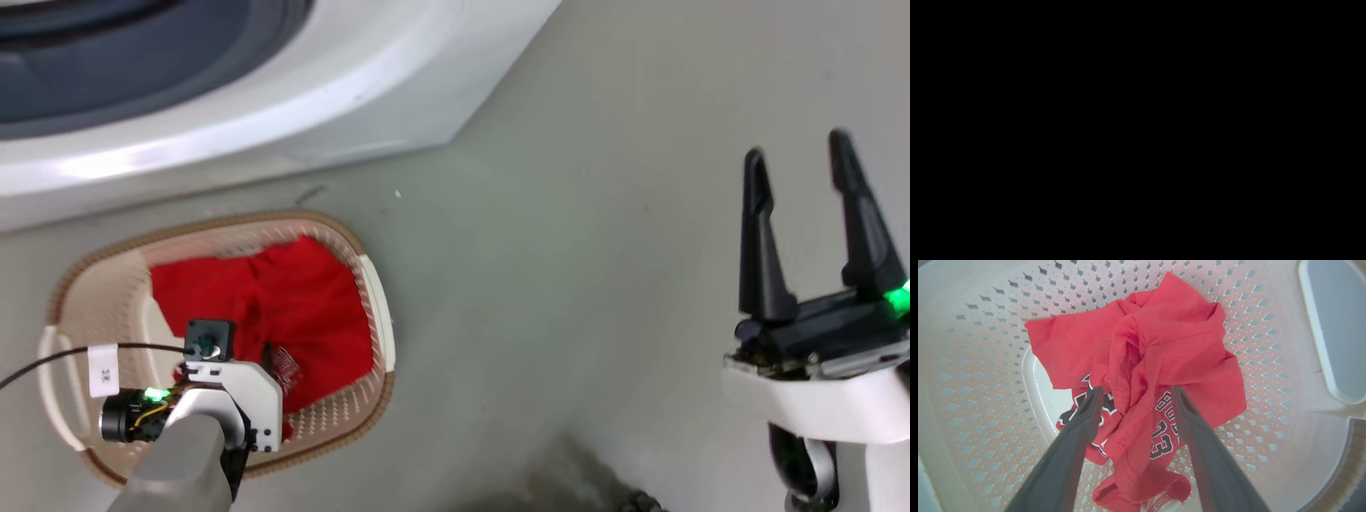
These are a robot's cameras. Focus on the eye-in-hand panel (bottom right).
<question>Quick one: depth of the spot at pixel column 1050, row 327 in centimeters?</question>
<answer>18.2 centimetres</answer>
<question>Quick one: depth of the spot at pixel column 1187, row 359 in centimeters?</question>
<answer>16.8 centimetres</answer>
<question>Quick one: depth of the basket at pixel column 981, row 365 in centimeters?</question>
<answer>15.9 centimetres</answer>
<question>Quick one: depth of the red jersey at pixel column 1170, row 344 in centimeters?</question>
<answer>16.0 centimetres</answer>
